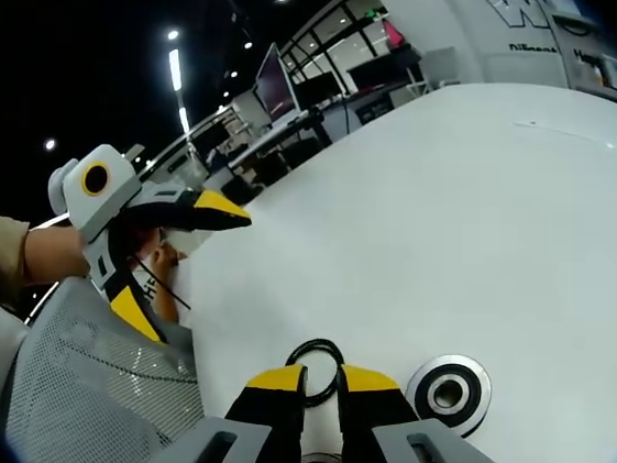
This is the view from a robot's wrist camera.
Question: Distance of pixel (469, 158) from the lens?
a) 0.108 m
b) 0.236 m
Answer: b

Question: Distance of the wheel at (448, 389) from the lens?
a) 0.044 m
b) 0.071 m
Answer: b

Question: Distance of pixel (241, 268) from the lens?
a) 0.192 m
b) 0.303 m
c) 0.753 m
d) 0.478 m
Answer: b

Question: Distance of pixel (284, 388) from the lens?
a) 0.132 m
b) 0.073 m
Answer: b

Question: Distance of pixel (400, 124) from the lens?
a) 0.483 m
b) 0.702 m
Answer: a

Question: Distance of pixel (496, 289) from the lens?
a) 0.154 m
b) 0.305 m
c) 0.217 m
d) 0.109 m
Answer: d

